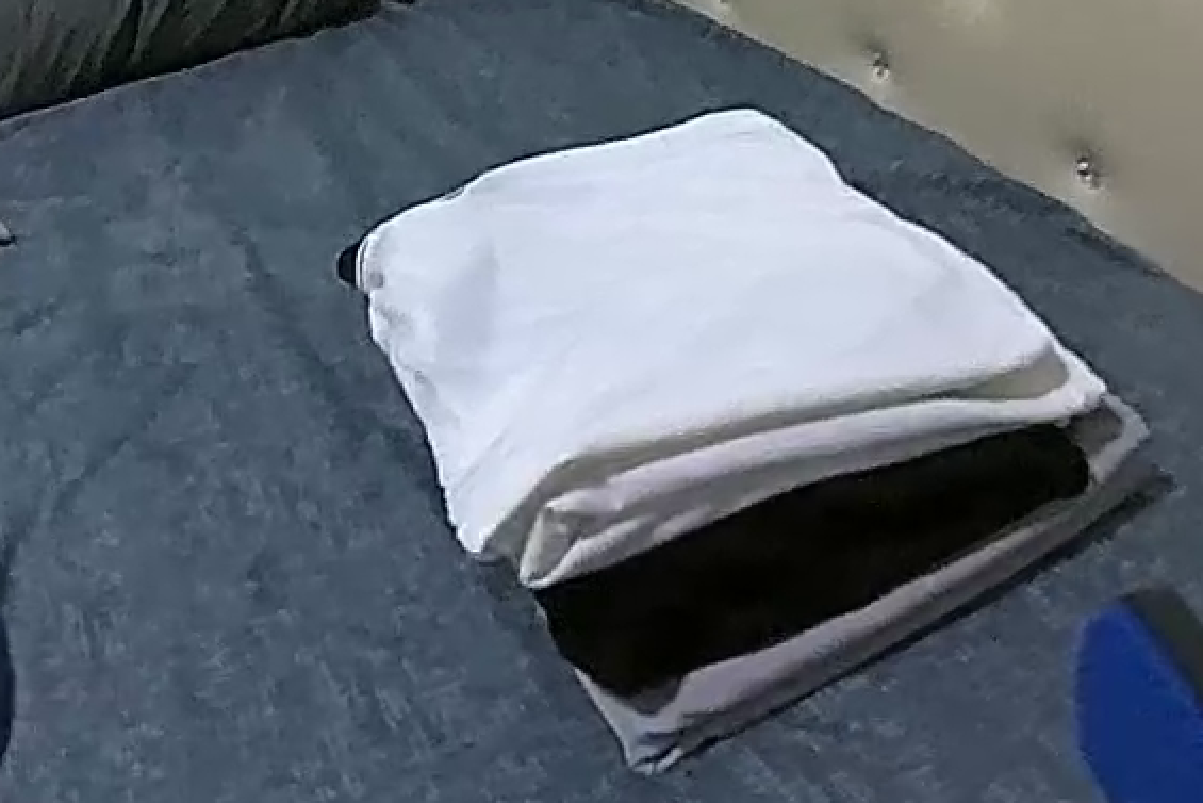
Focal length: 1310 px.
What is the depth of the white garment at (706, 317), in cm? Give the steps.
Physical size ≈ 23.5 cm
Edges: (415, 410), (944, 242)
Apparent size = sqrt((944 - 415)^2 + (410 - 242)^2) = 555 px
Distance from the camera = focal length * physical size / apparent size = 1310 * 23.5 / 555 = 55.5 cm
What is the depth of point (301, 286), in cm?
85.6
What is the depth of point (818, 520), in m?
0.48
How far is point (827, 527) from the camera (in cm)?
47.8
